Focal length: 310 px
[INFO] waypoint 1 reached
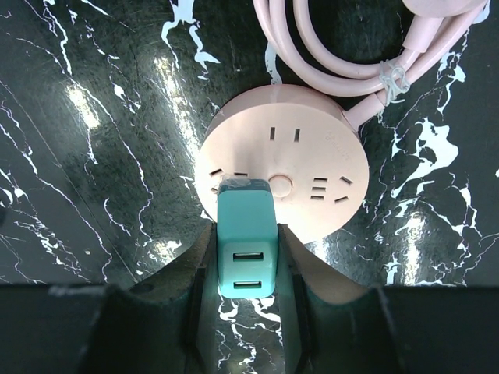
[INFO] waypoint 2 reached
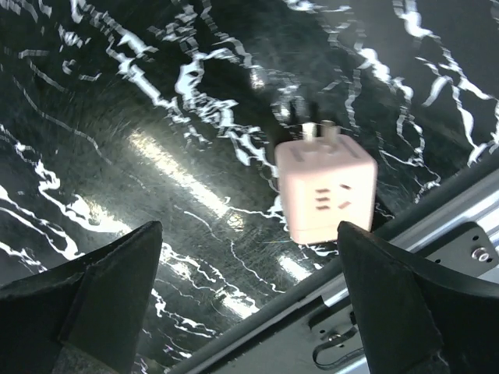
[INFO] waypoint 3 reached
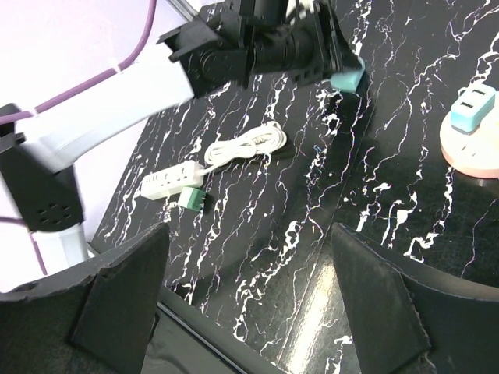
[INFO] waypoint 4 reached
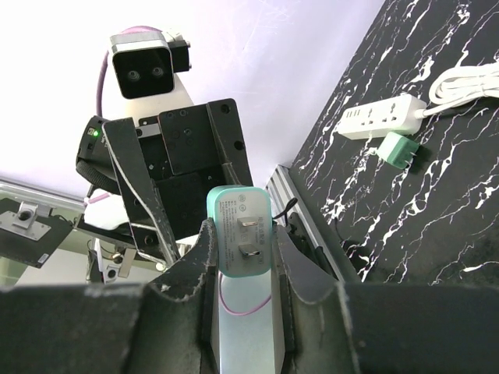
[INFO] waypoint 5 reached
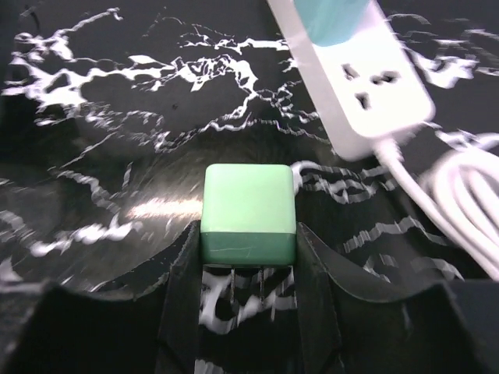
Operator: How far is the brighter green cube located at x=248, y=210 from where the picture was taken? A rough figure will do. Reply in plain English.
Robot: The picture puts the brighter green cube located at x=248, y=210 at a depth of 128 millimetres.
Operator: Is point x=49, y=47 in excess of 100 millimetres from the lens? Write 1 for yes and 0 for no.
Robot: 1
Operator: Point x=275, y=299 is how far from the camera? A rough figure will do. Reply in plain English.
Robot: Point x=275, y=299 sits 163 millimetres from the camera.
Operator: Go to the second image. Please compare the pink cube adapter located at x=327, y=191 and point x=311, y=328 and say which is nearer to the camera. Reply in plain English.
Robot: Out of the pink cube adapter located at x=327, y=191 and point x=311, y=328, closest to the camera is the pink cube adapter located at x=327, y=191.
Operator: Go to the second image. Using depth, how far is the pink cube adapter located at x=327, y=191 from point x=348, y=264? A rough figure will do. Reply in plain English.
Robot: The distance from the pink cube adapter located at x=327, y=191 to point x=348, y=264 is 67 millimetres.
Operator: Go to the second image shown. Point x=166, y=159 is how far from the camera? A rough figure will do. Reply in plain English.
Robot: As far as I can tell, point x=166, y=159 is 233 millimetres from the camera.
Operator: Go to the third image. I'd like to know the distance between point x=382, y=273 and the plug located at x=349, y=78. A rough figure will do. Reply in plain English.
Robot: distance from point x=382, y=273 to the plug located at x=349, y=78 is roughly 455 millimetres
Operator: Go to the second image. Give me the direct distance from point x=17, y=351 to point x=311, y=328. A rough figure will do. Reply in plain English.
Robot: Measured in 3D, the distance from point x=17, y=351 to point x=311, y=328 is 319 millimetres.
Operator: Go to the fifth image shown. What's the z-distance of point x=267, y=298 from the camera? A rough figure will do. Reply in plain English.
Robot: Point x=267, y=298 sits 164 millimetres from the camera.
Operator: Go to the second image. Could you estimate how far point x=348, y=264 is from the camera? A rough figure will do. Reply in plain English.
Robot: The distance between the lens and point x=348, y=264 is 133 millimetres.
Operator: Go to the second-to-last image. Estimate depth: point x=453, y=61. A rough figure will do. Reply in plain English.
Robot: The distance from the camera to point x=453, y=61 is 412 millimetres.
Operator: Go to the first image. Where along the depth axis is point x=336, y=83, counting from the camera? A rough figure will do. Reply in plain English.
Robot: Point x=336, y=83 lies at roughly 157 millimetres from the camera.
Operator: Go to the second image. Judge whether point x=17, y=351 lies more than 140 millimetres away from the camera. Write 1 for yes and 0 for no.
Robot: 0
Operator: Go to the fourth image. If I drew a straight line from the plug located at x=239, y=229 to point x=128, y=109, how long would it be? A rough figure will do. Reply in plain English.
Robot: A straight line from the plug located at x=239, y=229 to point x=128, y=109 would be 158 millimetres long.
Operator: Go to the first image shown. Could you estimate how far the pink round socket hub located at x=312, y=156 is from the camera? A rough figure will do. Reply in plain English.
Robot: The pink round socket hub located at x=312, y=156 appears at a camera distance of 164 millimetres.
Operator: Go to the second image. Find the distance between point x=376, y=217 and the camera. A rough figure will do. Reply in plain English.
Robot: From where the picture was taken, point x=376, y=217 is about 278 millimetres away.
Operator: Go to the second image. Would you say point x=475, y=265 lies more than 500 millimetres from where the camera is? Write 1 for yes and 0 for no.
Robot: 0
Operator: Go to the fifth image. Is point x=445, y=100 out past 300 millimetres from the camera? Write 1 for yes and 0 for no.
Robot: 0
